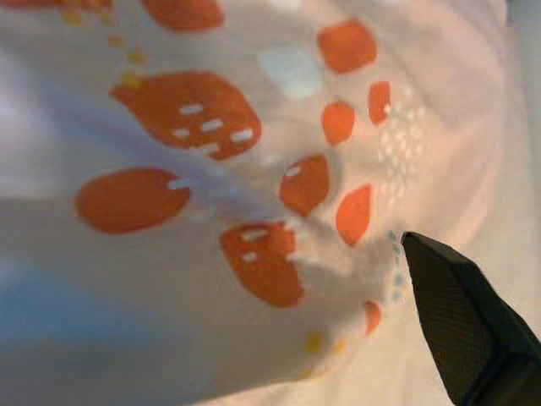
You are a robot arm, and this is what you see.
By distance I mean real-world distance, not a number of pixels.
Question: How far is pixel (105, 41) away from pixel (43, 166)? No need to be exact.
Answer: The real-world distance between pixel (105, 41) and pixel (43, 166) is approximately 0.04 m.

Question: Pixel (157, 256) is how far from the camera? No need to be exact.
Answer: Measured from the camera, pixel (157, 256) is 0.09 m away.

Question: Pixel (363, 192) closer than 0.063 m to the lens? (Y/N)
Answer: N

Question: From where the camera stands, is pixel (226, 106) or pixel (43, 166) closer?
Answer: Looking at pixel (226, 106) and pixel (43, 166), what sits nearer the lens is pixel (43, 166).

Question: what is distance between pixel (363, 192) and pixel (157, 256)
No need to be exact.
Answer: Measured point to point, pixel (363, 192) and pixel (157, 256) are 0.08 m apart.

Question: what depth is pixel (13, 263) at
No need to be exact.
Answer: The image puts pixel (13, 263) at a depth of 0.07 m.

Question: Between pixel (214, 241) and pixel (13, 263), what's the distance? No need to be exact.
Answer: A straight line from pixel (214, 241) to pixel (13, 263) would be 0.05 m long.

